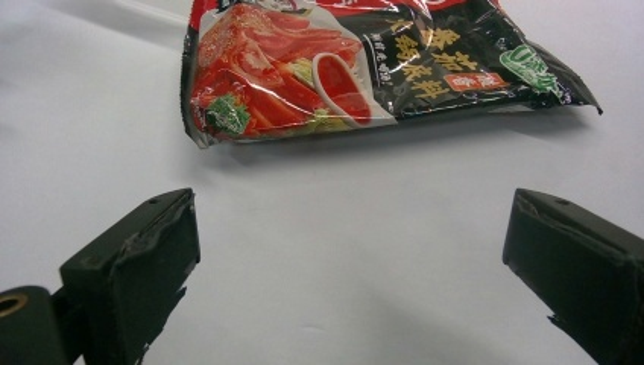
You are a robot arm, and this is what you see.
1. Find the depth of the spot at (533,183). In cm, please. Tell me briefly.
From the lens, the spot at (533,183) is about 17.0 centimetres away.
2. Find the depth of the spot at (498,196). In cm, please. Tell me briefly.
From the lens, the spot at (498,196) is about 16.6 centimetres away.
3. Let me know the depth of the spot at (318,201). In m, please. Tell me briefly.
Along the camera's viewing axis, the spot at (318,201) is 0.169 metres out.
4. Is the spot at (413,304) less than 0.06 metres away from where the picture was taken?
No.
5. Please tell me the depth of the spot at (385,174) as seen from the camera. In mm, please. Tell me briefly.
From the viewpoint of this photo, the spot at (385,174) is 177 millimetres away.
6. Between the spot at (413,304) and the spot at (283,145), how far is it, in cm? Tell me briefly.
The spot at (283,145) and the spot at (413,304) sit about 10.9 centimetres from each other.
